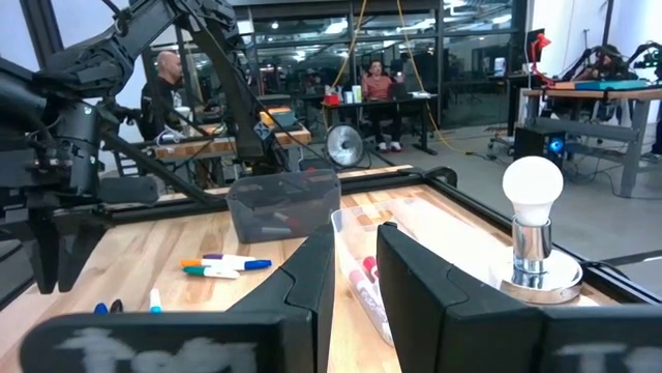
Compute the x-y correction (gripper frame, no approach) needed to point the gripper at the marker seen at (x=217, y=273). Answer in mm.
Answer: 172 millimetres to the left, 232 millimetres down
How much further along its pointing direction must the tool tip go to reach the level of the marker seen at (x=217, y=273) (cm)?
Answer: 30.9 centimetres
